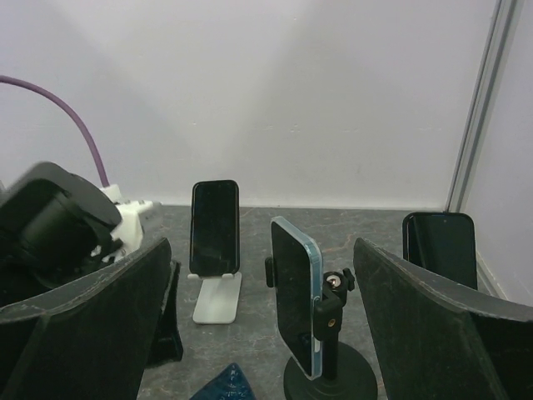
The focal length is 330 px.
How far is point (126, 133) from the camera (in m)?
0.774
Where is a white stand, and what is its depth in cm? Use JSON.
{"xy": [217, 302], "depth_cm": 52.0}
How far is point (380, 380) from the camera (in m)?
0.399
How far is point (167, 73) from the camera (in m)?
0.691
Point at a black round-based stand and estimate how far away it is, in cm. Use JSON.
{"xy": [354, 383], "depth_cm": 38.2}
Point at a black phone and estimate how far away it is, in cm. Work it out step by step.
Position in the image: (215, 247)
Endpoints: (214, 181), (214, 275)
Apparent size = 275 - 181 = 94 px
True size ~ 14.7 cm
Depth = focal length * true size / apparent size = 330 * 14.7 / 94 = 51.6 cm
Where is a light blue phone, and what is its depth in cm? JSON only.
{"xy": [296, 254], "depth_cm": 27.0}
